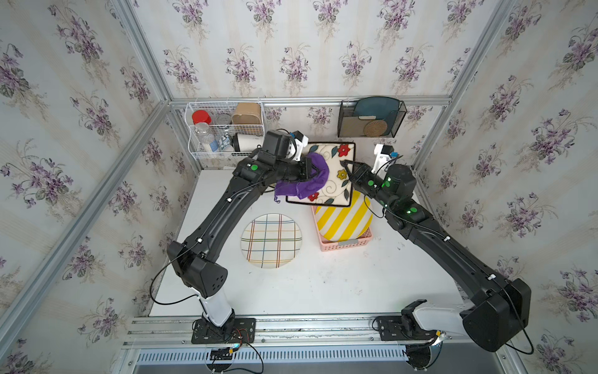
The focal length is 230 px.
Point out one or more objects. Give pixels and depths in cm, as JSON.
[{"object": "clear plastic bottle", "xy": [201, 129], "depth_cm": 86.8}, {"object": "teal plate in organizer", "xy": [386, 109], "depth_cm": 97.3}, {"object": "round cork coaster", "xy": [374, 128], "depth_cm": 98.7}]
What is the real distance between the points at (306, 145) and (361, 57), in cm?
47.3
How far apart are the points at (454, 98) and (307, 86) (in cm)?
61.3
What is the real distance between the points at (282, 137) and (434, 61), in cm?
74.0
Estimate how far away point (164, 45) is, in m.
0.82
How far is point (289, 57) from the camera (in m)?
0.87
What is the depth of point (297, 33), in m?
0.81
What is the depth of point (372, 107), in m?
0.94
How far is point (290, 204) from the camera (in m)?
0.73
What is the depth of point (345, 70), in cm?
90.7
